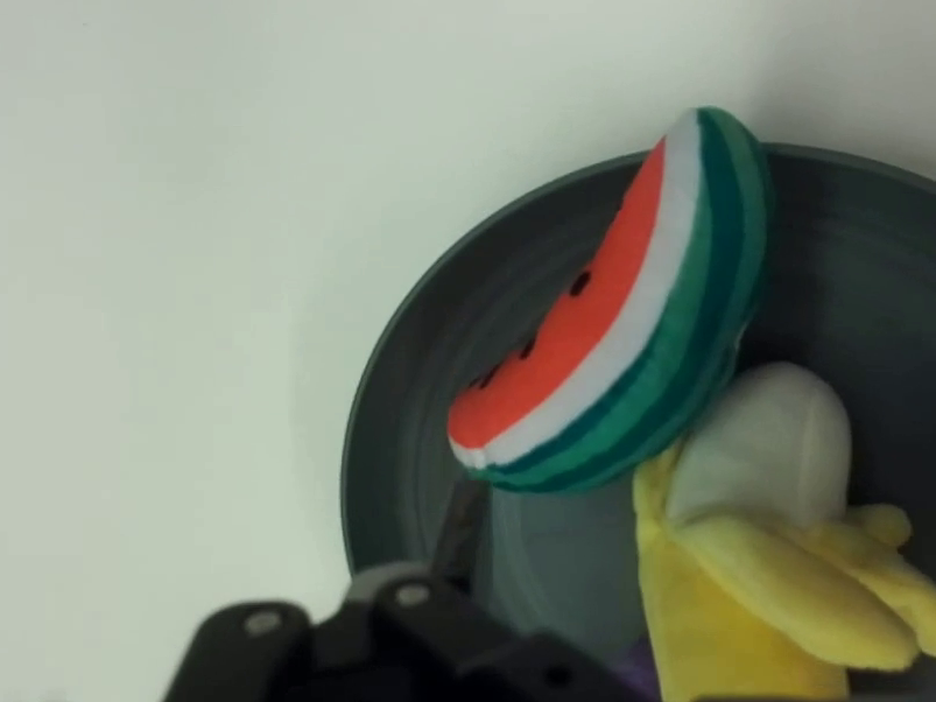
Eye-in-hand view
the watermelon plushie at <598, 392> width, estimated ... 5 centimetres
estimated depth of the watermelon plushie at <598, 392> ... 21 centimetres
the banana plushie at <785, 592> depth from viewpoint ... 20 centimetres
